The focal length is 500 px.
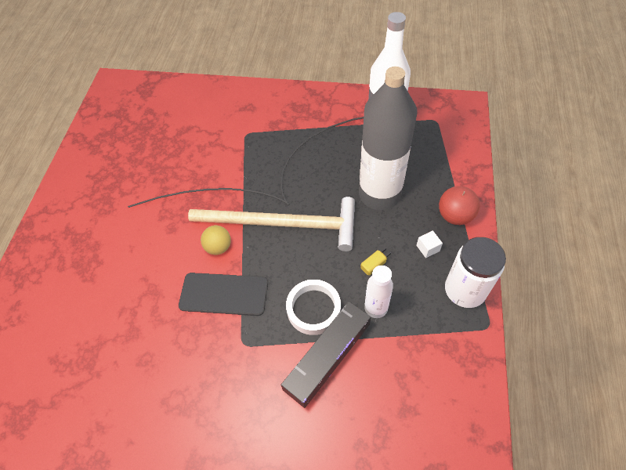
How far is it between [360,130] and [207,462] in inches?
28.99

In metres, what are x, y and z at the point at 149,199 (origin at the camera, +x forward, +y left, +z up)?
(1.039, 0.342, 0.075)

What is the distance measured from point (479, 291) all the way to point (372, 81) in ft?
1.440

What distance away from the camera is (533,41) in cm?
243.1

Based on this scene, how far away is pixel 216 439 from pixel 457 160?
2.385 feet

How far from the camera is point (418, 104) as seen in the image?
115.7 centimetres

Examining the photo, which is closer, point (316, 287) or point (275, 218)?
point (316, 287)

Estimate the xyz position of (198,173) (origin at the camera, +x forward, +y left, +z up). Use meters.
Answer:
(1.076, 0.247, 0.133)

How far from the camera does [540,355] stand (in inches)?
64.22

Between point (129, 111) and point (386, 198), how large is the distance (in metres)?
0.654

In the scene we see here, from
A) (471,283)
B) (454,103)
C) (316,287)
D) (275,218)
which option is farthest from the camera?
(454,103)

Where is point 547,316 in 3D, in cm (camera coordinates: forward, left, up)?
(170.0, -80.0, -27.7)

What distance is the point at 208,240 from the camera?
92.6cm

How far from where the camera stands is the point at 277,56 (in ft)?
8.027

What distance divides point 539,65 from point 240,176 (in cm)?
188.8

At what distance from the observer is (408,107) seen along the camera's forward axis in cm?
80.1

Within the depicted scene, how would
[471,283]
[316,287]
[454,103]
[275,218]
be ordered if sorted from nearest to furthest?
[471,283] < [316,287] < [275,218] < [454,103]

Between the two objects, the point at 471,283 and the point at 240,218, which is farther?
the point at 240,218

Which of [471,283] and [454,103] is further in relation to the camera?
[454,103]

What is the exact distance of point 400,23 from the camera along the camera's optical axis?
2.768ft

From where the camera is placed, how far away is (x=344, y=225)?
96.2cm

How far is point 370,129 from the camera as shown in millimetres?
833

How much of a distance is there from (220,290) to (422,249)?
38.6 cm
